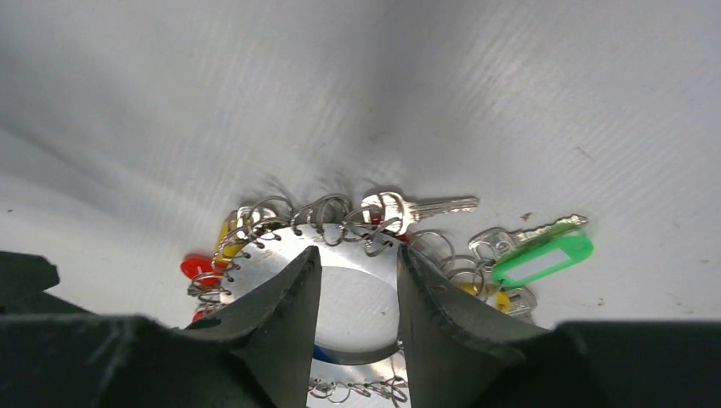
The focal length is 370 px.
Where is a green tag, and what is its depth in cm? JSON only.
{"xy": [539, 261], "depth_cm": 17.4}
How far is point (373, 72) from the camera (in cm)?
14.1
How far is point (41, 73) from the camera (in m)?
0.16
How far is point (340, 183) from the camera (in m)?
0.17
